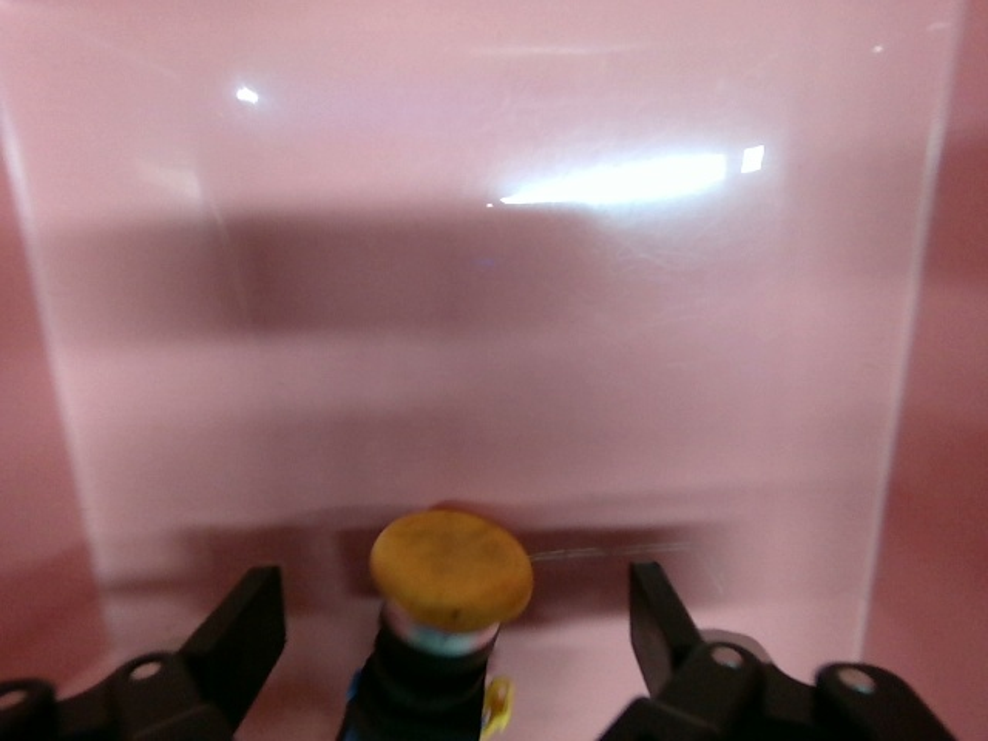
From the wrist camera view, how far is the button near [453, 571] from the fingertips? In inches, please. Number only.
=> 0.7
